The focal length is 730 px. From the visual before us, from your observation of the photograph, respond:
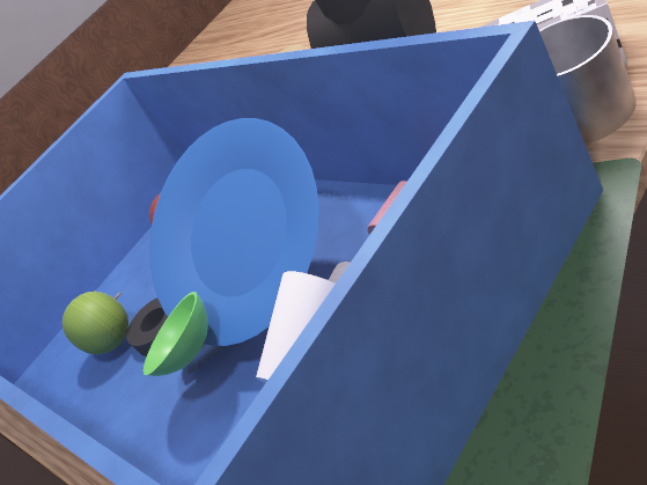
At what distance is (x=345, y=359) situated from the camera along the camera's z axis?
41.7 cm

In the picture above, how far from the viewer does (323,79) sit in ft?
2.252

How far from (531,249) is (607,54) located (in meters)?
0.197

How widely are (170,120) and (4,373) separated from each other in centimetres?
37.2

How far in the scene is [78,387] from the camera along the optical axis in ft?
2.635

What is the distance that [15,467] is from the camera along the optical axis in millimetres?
2235

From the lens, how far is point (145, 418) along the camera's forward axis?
70.5 cm

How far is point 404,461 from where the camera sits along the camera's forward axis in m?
0.464

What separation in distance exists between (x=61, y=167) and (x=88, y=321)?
23.1 centimetres

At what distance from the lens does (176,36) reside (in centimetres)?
145.4

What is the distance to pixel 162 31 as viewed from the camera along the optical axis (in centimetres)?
143.2

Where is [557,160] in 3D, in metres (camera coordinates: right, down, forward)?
(0.177, -0.062, 0.552)

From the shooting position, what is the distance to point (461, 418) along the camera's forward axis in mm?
502

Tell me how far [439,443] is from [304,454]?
0.401 feet

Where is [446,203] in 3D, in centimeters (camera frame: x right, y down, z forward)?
(7.8, -2.5, 46.5)

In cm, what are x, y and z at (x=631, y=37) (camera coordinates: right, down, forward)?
(31.0, -20.6, 73.2)
